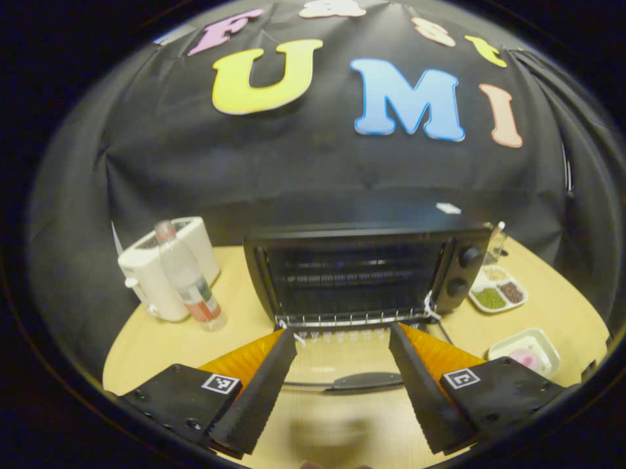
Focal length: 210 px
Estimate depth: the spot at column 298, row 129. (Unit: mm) 492 millimeters
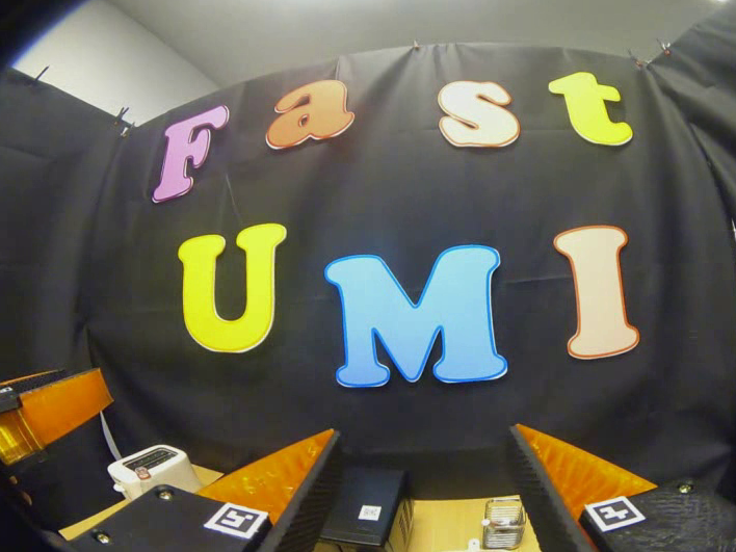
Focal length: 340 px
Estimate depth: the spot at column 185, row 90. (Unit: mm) 1602 millimeters
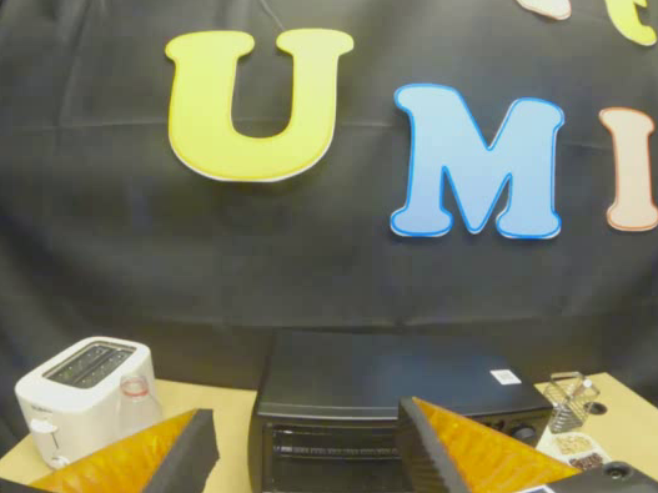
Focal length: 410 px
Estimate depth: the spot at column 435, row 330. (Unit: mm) 753 millimeters
